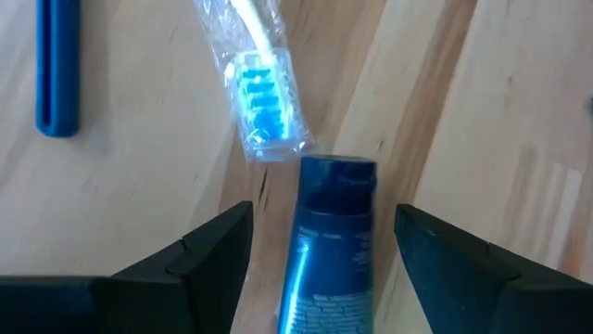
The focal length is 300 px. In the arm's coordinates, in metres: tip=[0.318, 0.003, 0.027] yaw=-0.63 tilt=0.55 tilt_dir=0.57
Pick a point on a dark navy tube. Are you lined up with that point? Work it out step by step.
Dark navy tube: at (326, 306)
Where the gripper would land: (326, 221)
Gap right in the image ≈ -0.002 m
Gap up in the image ≈ -0.028 m
Image right, in the arm's axes = (cos(yaw), sin(yaw)) = (cos(-0.63), sin(-0.63)) = (0.808, -0.589)
Image up, in the arm's axes = (-sin(yaw), cos(yaw)) = (0.589, 0.808)
Move = gap right × image right + gap up × image up = -0.002 × (0.808, -0.589) + (-0.028) × (0.589, 0.808) = (-0.018, -0.021) m
Goal = tip + move = (0.318, 0.003) + (-0.018, -0.021) = (0.300, -0.018) m
Distance to move = √((-0.018)² + (-0.021)²) = 0.028 m
Lined up (within 0.02 m)? 0.028 ≥ 0.02, so no
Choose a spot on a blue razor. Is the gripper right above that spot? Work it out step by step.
Blue razor: at (65, 55)
Where the gripper would land: (326, 221)
Gap right in the image ≈ -0.094 m
Gap up in the image ≈ 0.060 m
Image right, in the arm's axes = (cos(yaw), sin(yaw)) = (cos(-0.63), sin(-0.63)) = (0.808, -0.589)
Image up, in the arm's axes = (-sin(yaw), cos(yaw)) = (0.589, 0.808)
Move = gap right × image right + gap up × image up = -0.094 × (0.808, -0.589) + 0.060 × (0.589, 0.808) = (-0.041, 0.104) m
Goal = tip + move = (0.318, 0.003) + (-0.041, 0.104) = (0.277, 0.107) m
Distance to move = √((-0.041)² + 0.104²) = 0.112 m
Lined up (within 0.02 m)? 0.112 ≥ 0.02, so no
